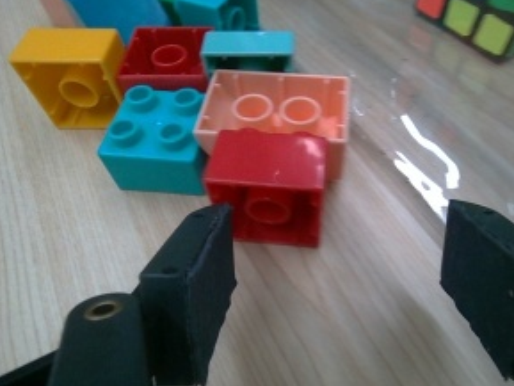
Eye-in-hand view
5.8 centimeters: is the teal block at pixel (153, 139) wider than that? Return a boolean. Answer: False
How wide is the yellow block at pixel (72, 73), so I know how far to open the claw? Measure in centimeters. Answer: 3.3
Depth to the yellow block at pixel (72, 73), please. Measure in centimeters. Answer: 13.7
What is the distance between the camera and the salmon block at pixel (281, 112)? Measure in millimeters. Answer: 127
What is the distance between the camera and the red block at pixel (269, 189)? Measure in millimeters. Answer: 108
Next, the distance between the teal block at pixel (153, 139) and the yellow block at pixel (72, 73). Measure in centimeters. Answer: 4.5
